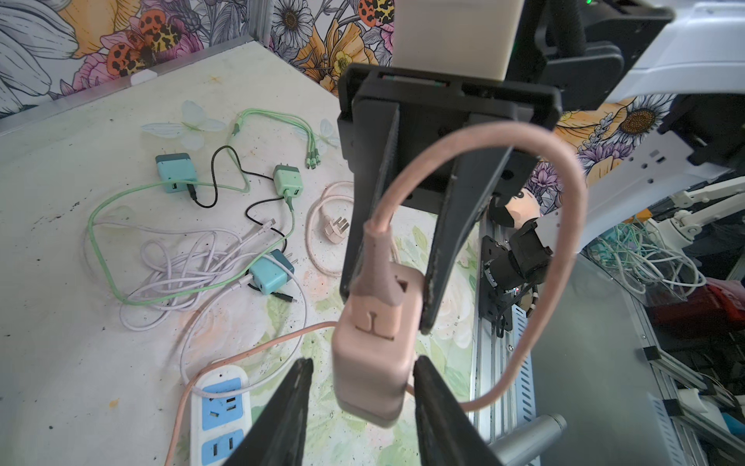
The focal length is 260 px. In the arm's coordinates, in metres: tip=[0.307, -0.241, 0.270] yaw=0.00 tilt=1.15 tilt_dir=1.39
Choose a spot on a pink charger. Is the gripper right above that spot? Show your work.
Pink charger: at (371, 371)
Where the gripper would land: (361, 375)
Offset right in the picture ≈ -0.004 m
Offset up in the picture ≈ -0.002 m
Picture right, in the arm's axes = (cos(yaw), sin(yaw)) = (cos(0.00), sin(0.00)) = (1.000, 0.000)
Picture up, in the arm's axes = (-sin(yaw), cos(yaw)) = (0.000, 1.000)
Move = offset right · picture right + offset up · picture up = -0.004 · (1.000, 0.000) + (-0.002) · (0.000, 1.000) = (-0.004, -0.002) m
New position = tip + move = (0.307, -0.241) + (-0.004, -0.002) = (0.303, -0.243) m
Distance to move = √((-0.004)² + (-0.002)²) = 0.004 m
Lined up (within 0.02 m)? 0.004 < 0.02, so yes
